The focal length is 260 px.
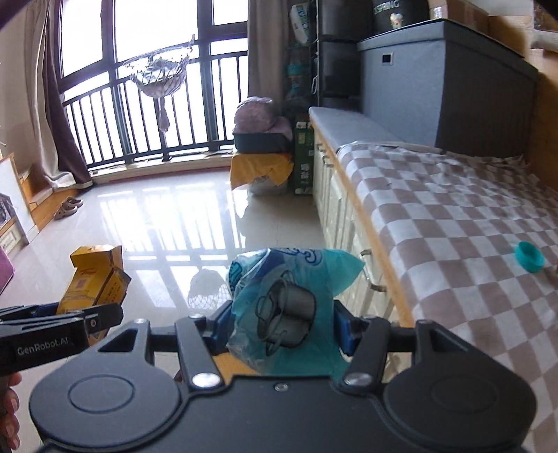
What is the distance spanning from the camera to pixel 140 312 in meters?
0.878

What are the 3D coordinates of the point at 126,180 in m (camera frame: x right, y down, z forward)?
(-1.456, -0.562, 2.013)

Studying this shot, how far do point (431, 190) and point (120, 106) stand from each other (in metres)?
2.383

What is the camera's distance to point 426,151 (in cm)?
52.4

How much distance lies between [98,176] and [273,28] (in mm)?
2010

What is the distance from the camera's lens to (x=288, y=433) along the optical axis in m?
0.040

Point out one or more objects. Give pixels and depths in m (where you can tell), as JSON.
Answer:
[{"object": "crumpled teal plastic wrapper", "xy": [286, 306], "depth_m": 0.120}, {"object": "teal bottle cap", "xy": [529, 255]}]

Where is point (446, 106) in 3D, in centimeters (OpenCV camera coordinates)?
(37.6, -31.7, 46.1)

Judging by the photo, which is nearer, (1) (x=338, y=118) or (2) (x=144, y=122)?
(1) (x=338, y=118)

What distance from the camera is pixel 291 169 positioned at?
1.417m

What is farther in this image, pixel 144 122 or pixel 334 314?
pixel 144 122

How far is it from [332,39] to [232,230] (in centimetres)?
109.4

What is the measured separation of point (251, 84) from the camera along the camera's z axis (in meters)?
1.562

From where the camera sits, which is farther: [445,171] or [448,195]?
[445,171]

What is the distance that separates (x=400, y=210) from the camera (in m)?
0.328

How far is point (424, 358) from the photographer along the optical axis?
0.064 metres

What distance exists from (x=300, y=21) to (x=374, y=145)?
1358 mm

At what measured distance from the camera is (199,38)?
143.3 centimetres
